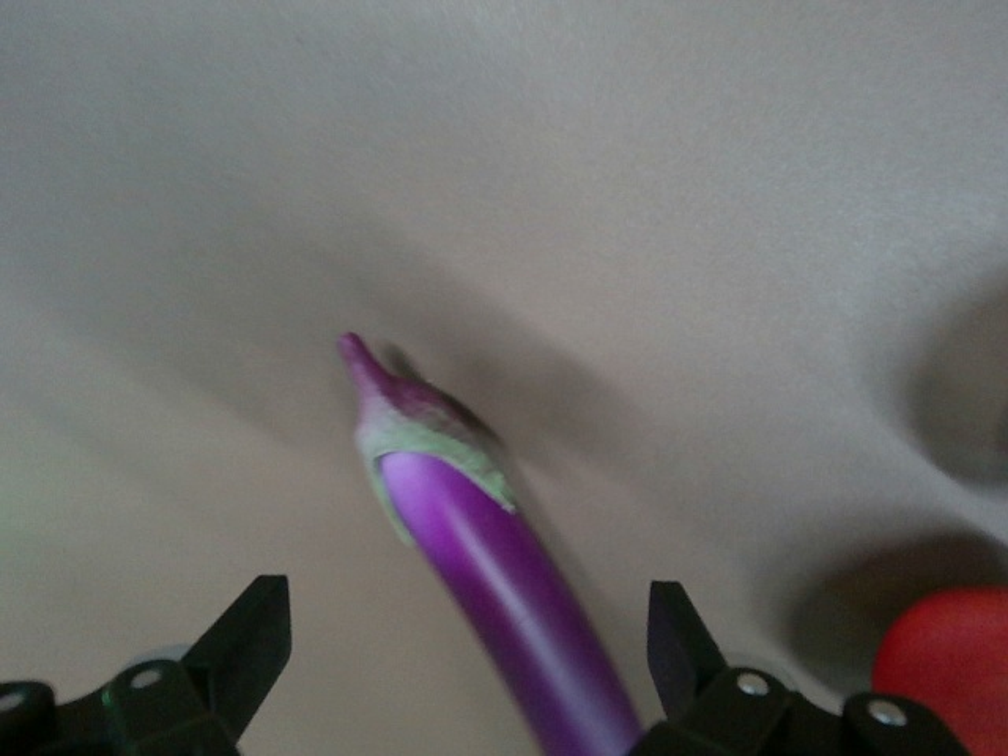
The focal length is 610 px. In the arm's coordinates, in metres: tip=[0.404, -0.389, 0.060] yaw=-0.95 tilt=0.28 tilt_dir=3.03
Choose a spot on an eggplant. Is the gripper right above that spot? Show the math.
Eggplant: at (489, 566)
Going straight down, the gripper lands at: (502, 531)
Error right in the picture ≈ -0.003 m
Error up in the picture ≈ -0.010 m
Picture right, in the arm's axes = (cos(yaw), sin(yaw)) = (cos(-0.95), sin(-0.95)) = (0.582, -0.813)
Picture up, in the arm's axes = (-sin(yaw), cos(yaw)) = (0.813, 0.582)
Move = error right × picture right + error up × picture up = -0.003 × (0.582, -0.813) + (-0.010) × (0.813, 0.582) = (-0.010, -0.003) m
New position = tip + move = (0.404, -0.389) + (-0.010, -0.003) = (0.394, -0.392) m
Distance to move = √((-0.010)² + (-0.003)²) = 0.010 m
Lined up (within 0.02 m)? 0.010 < 0.02, so yes
